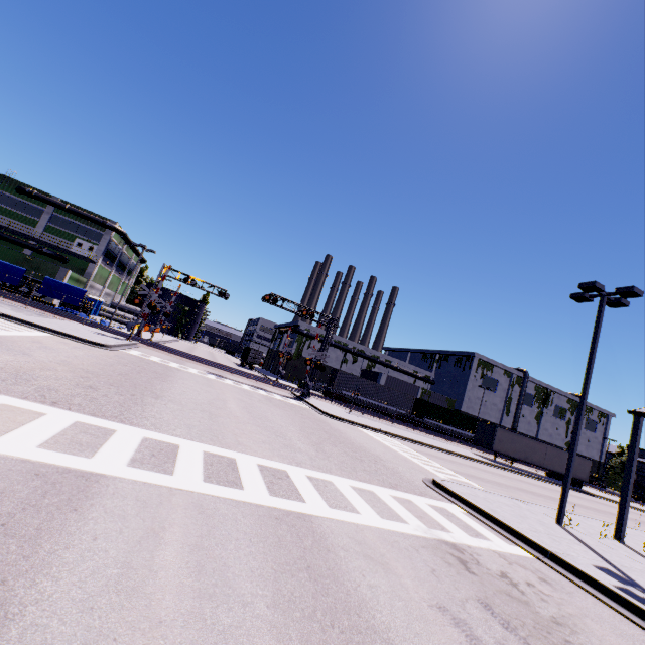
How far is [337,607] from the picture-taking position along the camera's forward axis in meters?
4.06

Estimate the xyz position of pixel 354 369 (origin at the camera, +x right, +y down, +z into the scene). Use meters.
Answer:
(6.05, 8.93, 61.47)

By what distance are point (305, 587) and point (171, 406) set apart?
873 centimetres

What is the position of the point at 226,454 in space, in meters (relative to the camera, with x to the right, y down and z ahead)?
(-2.49, 3.40, 8.34)

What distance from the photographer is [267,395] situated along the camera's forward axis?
988 inches

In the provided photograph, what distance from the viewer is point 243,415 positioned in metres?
14.0

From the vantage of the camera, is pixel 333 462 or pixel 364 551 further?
pixel 333 462

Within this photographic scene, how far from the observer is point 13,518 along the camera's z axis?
3688 millimetres

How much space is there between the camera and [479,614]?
197 inches

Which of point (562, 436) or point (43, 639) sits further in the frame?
point (562, 436)

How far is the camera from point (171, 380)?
1681 cm

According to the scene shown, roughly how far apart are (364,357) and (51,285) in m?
46.5

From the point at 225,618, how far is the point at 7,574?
207 cm

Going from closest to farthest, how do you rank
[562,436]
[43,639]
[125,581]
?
[43,639] → [125,581] → [562,436]

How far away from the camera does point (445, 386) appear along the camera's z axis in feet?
207

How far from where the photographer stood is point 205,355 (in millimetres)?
52094

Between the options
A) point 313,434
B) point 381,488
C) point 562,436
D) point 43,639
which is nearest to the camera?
point 43,639

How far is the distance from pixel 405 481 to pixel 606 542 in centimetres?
791

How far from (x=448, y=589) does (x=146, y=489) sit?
5321 millimetres

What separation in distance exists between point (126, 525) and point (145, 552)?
59cm

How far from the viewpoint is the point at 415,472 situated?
14.7 metres

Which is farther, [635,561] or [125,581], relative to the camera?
[635,561]

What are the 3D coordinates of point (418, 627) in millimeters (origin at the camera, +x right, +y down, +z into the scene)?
(1257, 3981, 4211)
